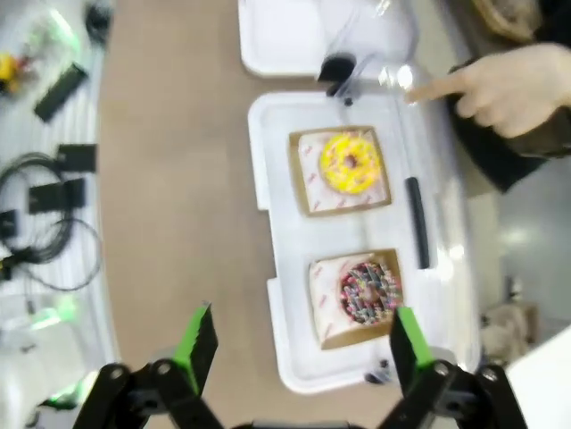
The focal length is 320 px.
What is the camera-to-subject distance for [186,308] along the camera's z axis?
0.44 metres

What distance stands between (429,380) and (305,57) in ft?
1.77

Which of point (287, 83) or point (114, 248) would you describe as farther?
point (287, 83)

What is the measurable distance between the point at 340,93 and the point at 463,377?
44.2 cm

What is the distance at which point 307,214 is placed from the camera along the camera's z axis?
0.47m

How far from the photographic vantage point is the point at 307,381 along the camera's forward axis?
1.437 feet

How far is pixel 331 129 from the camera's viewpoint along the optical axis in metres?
0.48

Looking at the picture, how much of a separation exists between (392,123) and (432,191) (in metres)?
0.14

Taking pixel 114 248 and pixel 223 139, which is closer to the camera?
pixel 114 248

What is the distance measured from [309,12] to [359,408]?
717 mm

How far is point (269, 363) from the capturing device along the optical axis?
1.480 feet

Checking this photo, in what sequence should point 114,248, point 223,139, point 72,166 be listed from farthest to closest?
point 72,166 → point 223,139 → point 114,248

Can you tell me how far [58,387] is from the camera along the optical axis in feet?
1.34

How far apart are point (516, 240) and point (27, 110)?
2211 millimetres

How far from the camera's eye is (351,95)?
46.7 centimetres

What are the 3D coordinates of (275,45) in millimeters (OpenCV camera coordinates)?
(-18, -306, 503)

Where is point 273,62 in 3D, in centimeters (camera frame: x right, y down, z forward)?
(-2.1, -26.6, 49.5)

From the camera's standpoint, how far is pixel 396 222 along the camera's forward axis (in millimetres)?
503

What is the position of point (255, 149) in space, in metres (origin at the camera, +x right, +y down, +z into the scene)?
(-0.043, -0.103, 0.452)

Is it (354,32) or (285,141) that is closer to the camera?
(354,32)

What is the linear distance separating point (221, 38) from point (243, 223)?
1.075 feet

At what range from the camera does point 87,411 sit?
70mm

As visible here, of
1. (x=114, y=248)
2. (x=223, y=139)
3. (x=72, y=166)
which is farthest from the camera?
(x=72, y=166)
